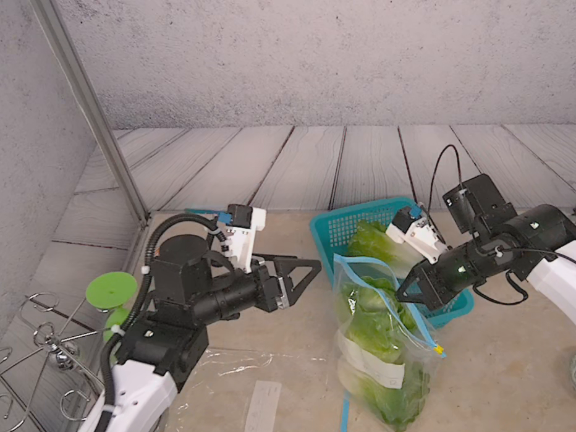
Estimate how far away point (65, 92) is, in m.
0.953
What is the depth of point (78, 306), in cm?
70.9
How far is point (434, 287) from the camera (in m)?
0.639
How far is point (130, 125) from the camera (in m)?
1.076
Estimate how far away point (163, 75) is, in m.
0.984
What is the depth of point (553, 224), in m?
0.531
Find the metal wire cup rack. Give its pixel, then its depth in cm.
(56, 341), 64.8 cm
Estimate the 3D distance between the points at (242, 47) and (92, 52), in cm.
30.4
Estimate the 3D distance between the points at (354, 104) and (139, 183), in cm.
59.4
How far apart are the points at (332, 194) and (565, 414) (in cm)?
72.9
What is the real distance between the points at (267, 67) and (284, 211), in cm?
40.1
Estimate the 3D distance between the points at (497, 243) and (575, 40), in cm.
64.3
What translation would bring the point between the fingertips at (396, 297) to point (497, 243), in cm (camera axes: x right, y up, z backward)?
9.1, 8.3, 20.0
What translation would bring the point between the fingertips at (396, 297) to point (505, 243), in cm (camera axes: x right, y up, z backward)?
9.6, 8.3, 21.1
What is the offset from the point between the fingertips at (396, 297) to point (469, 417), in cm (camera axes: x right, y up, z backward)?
15.8, -24.4, -15.2
